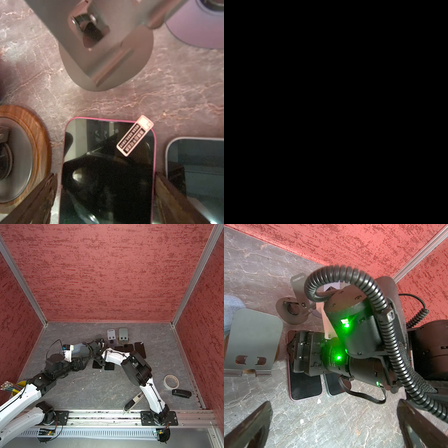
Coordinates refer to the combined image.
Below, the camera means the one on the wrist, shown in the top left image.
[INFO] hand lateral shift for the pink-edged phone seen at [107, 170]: right by 5 millimetres
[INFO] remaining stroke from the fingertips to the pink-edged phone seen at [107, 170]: 7 millimetres
